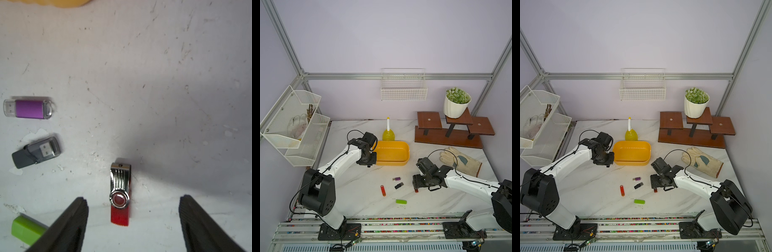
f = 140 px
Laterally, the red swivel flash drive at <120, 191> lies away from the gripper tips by 1 cm to the left.
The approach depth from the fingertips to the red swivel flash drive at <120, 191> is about 3 cm.
